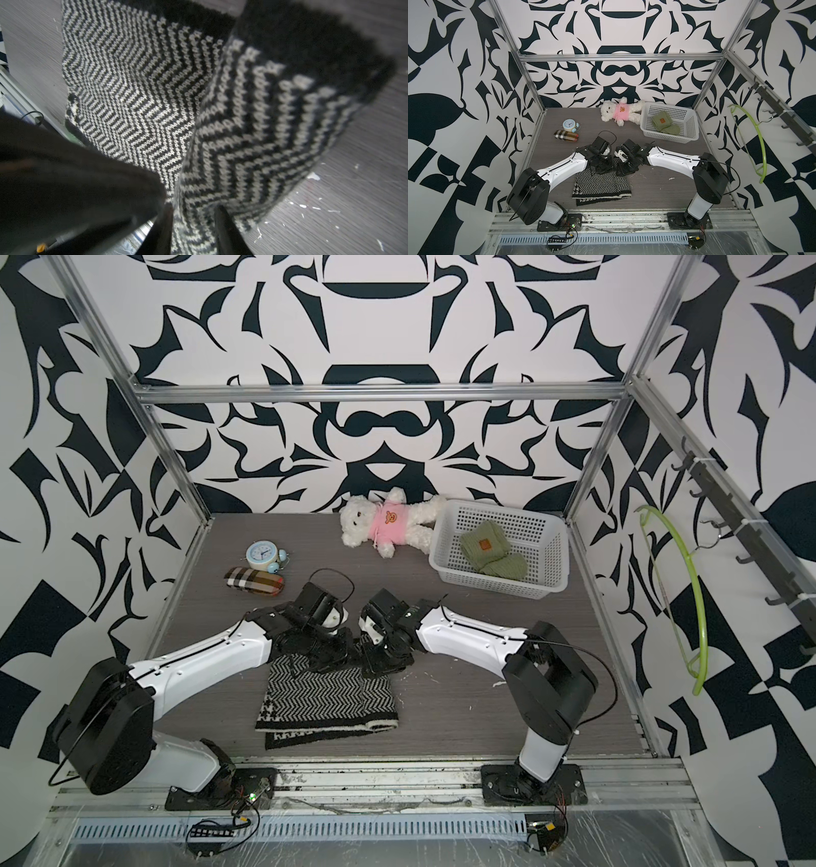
**Where's the scarf seen at (143, 88) relative to you, gripper frame, all three ways?
A. 5.9 cm to the right / 5.6 cm down / 8.6 cm forward B. 5.9 cm to the left / 5.6 cm down / 8.6 cm forward C. 5.9 cm to the left / 5.6 cm up / 8.6 cm forward D. 5.9 cm to the right / 5.6 cm up / 8.6 cm forward**
C

